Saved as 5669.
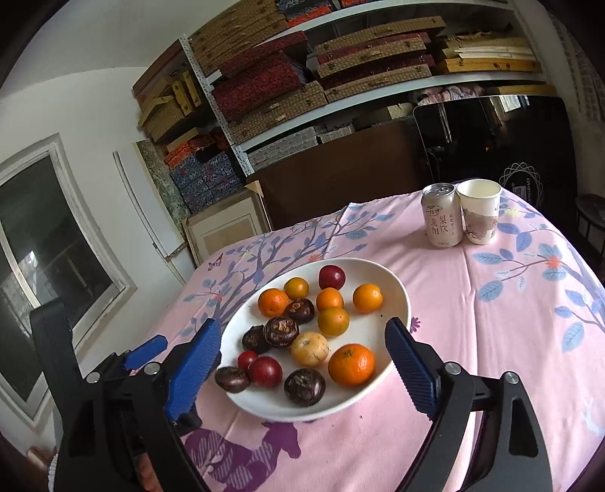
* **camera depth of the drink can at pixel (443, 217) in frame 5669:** 0.296m
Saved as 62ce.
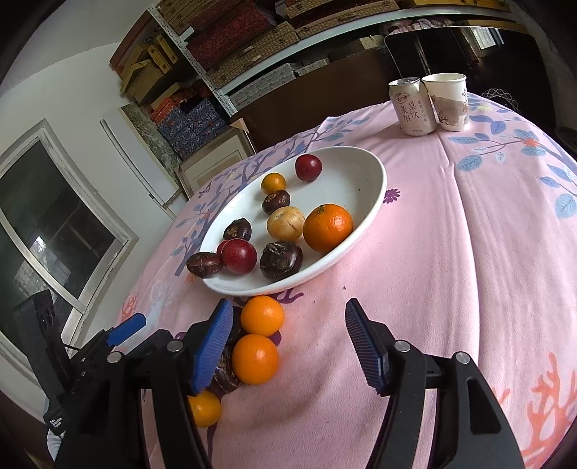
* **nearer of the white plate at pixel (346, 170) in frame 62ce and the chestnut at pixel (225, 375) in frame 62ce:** the chestnut
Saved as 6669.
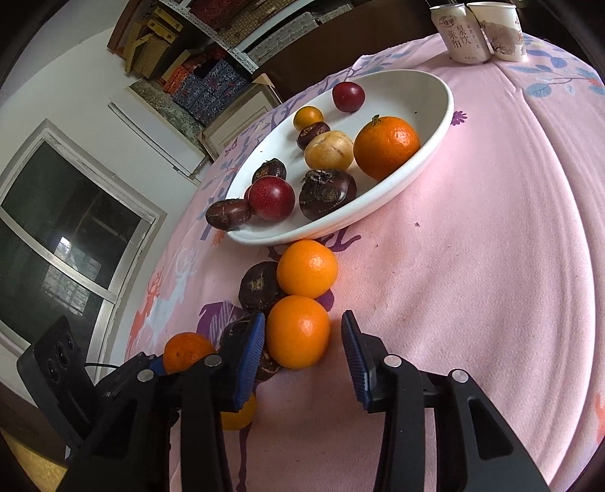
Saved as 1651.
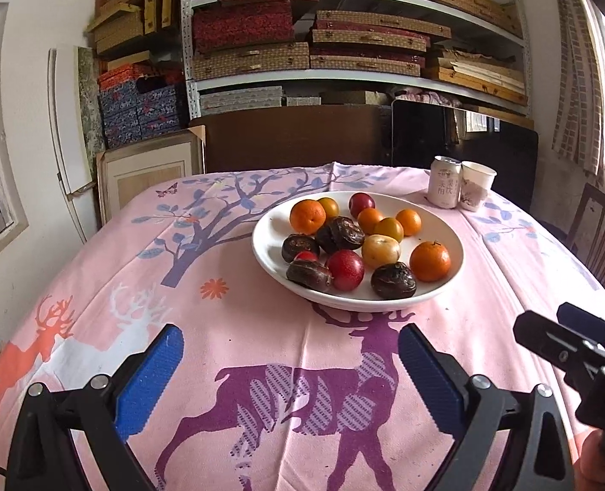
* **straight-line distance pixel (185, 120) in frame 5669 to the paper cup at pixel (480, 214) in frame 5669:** 1.609m
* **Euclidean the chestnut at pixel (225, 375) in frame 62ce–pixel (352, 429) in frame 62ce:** 0.101m
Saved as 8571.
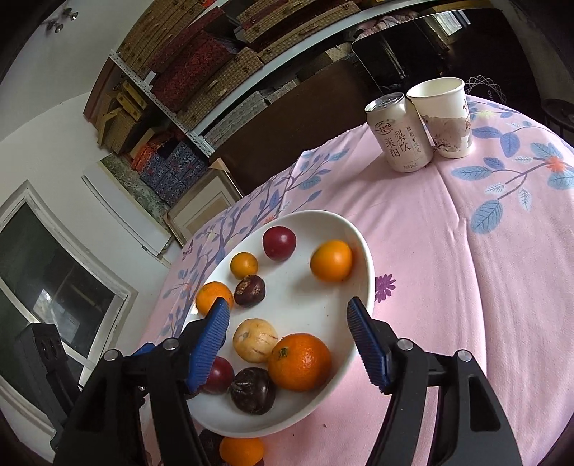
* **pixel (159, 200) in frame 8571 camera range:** 1.443m
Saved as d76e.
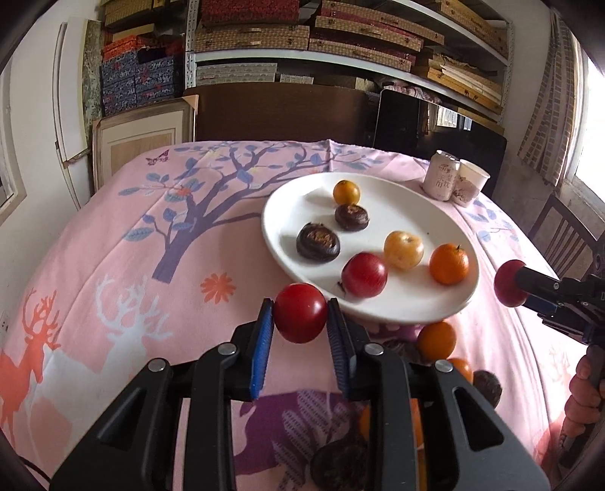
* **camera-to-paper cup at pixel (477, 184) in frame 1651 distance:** 0.401m
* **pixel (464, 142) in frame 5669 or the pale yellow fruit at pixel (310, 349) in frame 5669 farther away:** pixel (464, 142) in frame 5669
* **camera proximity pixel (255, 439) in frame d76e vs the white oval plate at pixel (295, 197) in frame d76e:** pixel (255, 439) in frame d76e
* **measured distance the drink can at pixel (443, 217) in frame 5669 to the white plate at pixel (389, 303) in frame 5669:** 0.153m
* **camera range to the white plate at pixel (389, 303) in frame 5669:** 0.270m
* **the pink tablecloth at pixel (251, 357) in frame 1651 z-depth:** 0.202m
